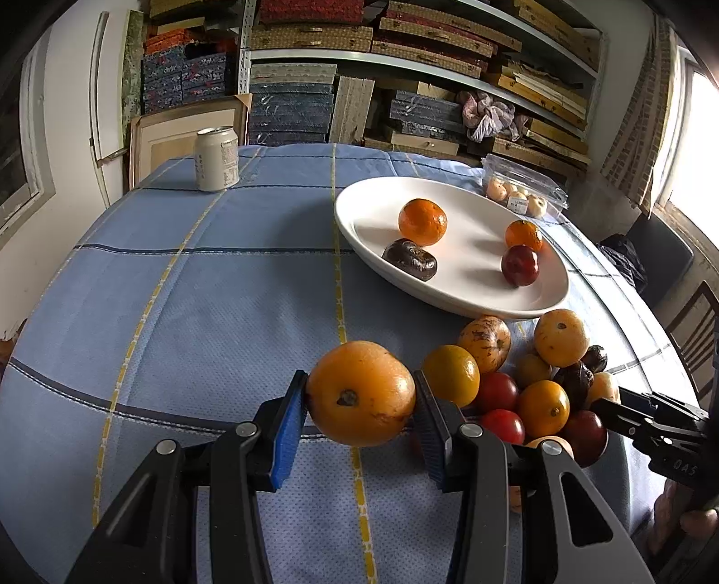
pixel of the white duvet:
not in frame
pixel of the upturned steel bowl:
upturned steel bowl not found
